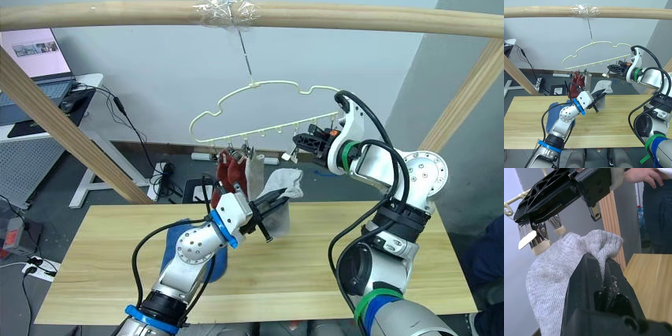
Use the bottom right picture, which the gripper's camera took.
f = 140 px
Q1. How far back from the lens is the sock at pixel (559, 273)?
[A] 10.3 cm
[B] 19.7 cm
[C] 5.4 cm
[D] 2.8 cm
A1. [A] 10.3 cm

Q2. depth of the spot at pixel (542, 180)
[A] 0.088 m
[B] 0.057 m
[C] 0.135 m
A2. [C] 0.135 m

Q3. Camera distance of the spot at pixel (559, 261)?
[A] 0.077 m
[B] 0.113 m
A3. [B] 0.113 m

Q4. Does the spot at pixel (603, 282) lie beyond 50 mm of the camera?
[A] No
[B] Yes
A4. [B] Yes

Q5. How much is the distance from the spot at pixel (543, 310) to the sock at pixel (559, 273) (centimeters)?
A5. 2.7 cm

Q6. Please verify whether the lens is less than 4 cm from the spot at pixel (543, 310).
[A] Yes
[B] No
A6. [B] No

